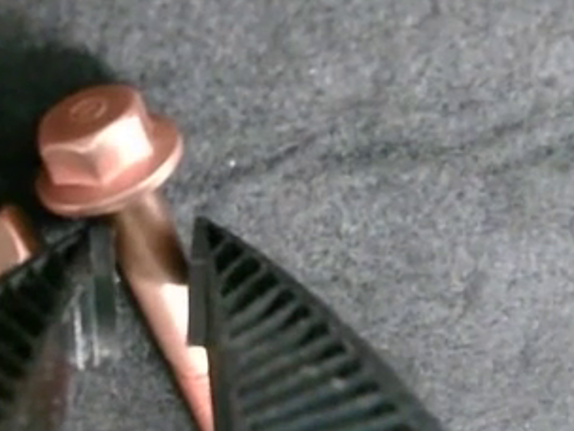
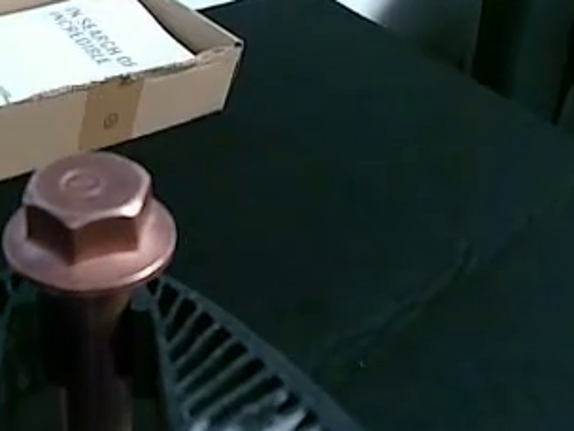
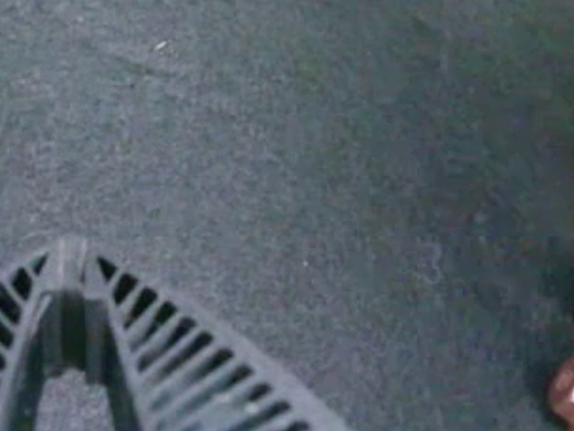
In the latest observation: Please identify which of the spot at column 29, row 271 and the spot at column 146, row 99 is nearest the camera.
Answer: spot at column 29, row 271
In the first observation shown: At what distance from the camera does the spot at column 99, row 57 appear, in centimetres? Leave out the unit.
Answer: 13.7
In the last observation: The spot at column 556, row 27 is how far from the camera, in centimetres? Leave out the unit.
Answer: 25.1
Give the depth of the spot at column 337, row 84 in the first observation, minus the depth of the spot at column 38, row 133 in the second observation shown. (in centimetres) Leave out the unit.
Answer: -27.7
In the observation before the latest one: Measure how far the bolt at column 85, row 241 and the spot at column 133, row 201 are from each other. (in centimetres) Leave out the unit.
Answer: 0.8
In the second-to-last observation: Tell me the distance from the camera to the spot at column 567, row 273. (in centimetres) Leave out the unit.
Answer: 54.5
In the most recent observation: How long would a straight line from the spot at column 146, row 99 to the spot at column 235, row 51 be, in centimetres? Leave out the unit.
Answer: 2.7
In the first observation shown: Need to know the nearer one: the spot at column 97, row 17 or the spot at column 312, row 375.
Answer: spot at column 312, row 375
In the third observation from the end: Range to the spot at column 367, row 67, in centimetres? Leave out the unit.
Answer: 16.1
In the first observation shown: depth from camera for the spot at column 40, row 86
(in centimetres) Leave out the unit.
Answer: 13.4
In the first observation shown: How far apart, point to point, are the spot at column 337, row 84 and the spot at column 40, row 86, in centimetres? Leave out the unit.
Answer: 5.5
